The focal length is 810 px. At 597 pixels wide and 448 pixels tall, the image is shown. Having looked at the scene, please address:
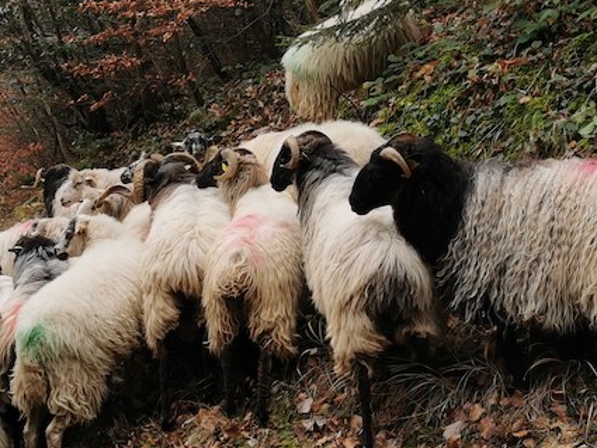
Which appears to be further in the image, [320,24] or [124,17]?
[124,17]

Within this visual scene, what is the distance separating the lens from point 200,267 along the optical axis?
5980 millimetres

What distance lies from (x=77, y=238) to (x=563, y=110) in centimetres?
439

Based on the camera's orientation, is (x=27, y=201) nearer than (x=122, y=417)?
No

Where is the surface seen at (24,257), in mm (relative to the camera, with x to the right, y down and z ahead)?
(-2627, 319, 7626)

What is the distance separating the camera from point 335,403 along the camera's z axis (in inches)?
223

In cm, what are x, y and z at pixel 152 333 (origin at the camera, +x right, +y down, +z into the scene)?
(-113, 83, 619)

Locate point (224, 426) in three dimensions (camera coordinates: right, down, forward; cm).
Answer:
(-55, 146, 594)

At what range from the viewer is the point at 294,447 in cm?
545

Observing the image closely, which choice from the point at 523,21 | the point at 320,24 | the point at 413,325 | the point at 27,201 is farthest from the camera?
the point at 27,201

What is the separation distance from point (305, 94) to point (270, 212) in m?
3.79

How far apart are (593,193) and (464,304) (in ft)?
3.14

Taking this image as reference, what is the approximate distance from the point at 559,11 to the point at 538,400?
13.9ft

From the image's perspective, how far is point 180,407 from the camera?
650cm

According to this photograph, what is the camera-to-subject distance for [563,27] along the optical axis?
751 cm

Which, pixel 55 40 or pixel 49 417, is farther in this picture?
pixel 55 40

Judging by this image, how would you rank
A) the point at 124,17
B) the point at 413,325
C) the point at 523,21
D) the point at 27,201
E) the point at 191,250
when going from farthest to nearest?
the point at 27,201
the point at 124,17
the point at 523,21
the point at 191,250
the point at 413,325

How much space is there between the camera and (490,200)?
4872 millimetres

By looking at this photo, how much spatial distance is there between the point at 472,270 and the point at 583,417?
964 millimetres

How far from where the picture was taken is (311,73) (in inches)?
371

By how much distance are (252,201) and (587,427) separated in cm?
304

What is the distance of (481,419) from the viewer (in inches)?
191

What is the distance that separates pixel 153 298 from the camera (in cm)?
615
